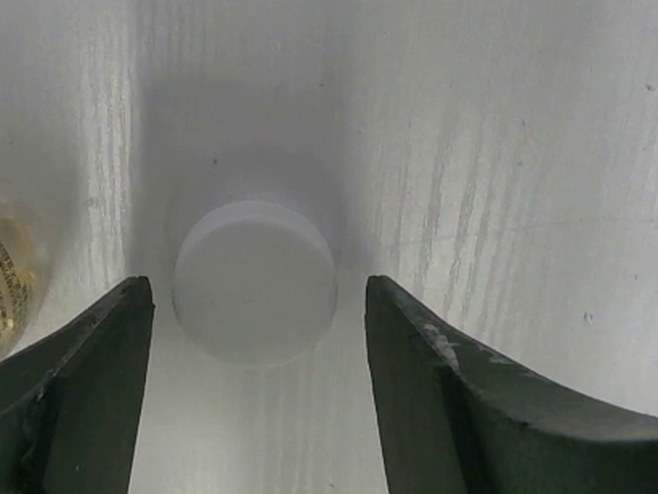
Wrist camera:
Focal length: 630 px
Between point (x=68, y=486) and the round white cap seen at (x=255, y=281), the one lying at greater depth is the round white cap seen at (x=255, y=281).
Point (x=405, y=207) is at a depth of 15.3 centimeters.
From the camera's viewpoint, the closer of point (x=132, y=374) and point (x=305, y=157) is point (x=132, y=374).
